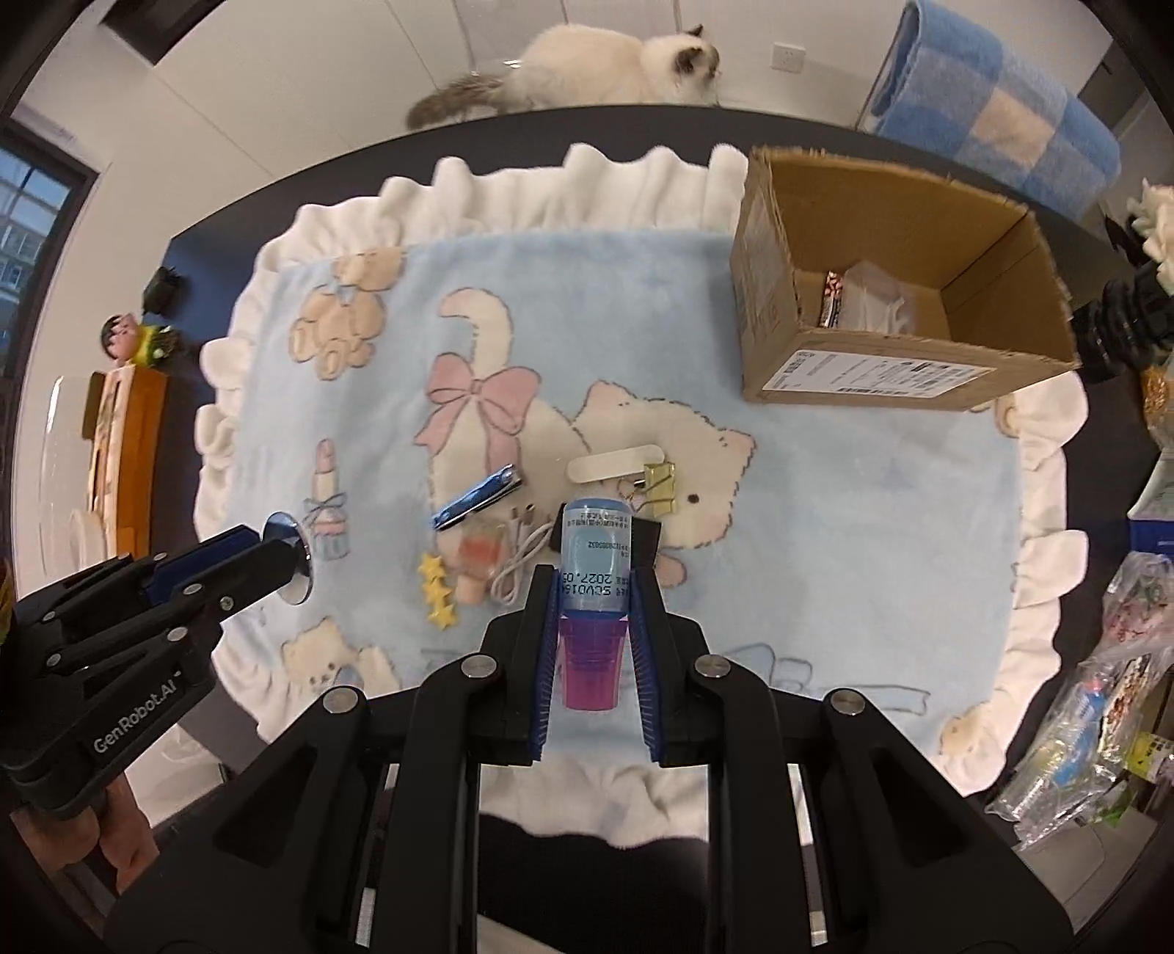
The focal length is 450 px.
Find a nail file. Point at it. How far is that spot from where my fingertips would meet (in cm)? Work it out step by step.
Where the fingertips would meet: pixel (592, 588), depth ≈ 12.9 cm
Nail file: pixel (613, 464), depth ≈ 29.6 cm
Ahead = object depth − fingertip depth = 29.6 − 12.9 = 16.7 cm
Right of the fingertips ≈ 1.5 cm
Down from the fingertips ≈ -3.7 cm
Total distance = √(ahead² + right² + down²) = √(16.7² + 1.5² + (-3.7)²) = 17.2 cm
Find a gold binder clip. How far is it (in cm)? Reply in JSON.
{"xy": [660, 481], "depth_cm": 28.6}
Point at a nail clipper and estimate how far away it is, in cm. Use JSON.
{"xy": [478, 500], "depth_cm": 30.7}
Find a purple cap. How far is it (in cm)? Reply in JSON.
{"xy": [590, 667], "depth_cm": 11.2}
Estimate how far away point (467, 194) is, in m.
0.329
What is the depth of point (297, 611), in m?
0.323
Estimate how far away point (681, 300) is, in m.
0.304
